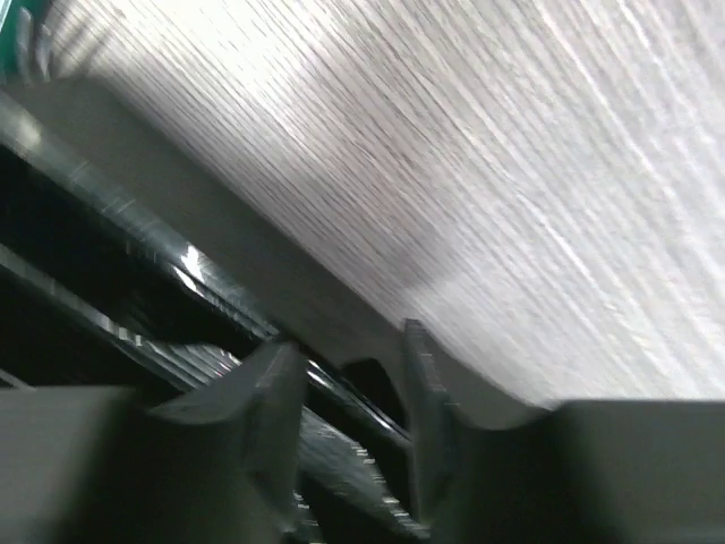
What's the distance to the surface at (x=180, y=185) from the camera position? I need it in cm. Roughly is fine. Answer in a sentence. Measured from the camera, the surface at (x=180, y=185) is 15 cm away.
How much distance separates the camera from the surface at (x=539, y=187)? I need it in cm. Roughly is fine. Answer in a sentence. The camera sees the surface at (x=539, y=187) at a depth of 15 cm.
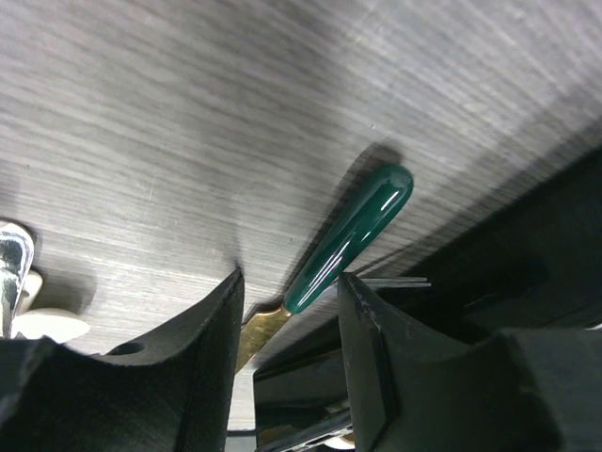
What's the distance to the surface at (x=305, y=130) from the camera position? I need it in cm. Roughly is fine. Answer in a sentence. Measured from the camera, the surface at (x=305, y=130) is 10 cm away.
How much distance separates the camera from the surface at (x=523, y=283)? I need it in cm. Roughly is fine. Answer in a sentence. The camera sees the surface at (x=523, y=283) at a depth of 12 cm.
